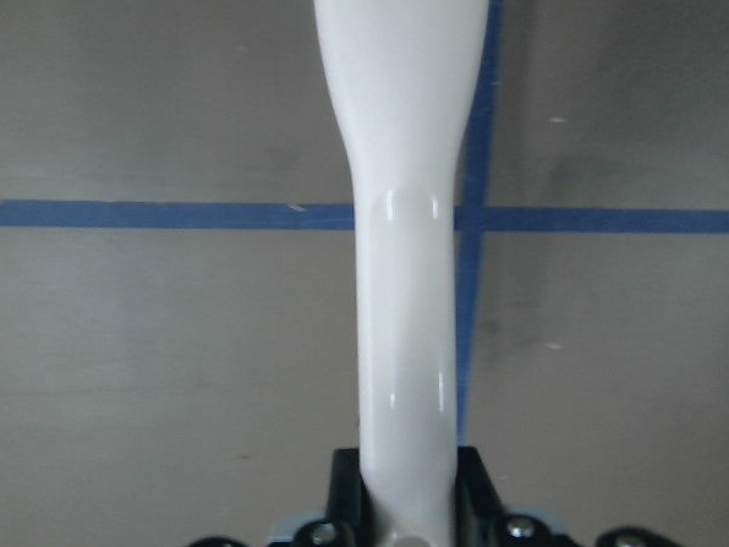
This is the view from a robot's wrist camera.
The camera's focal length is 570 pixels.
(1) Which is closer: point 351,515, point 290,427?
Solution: point 351,515
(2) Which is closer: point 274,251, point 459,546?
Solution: point 459,546
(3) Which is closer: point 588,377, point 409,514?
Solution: point 409,514
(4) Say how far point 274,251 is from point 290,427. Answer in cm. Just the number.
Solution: 8.1
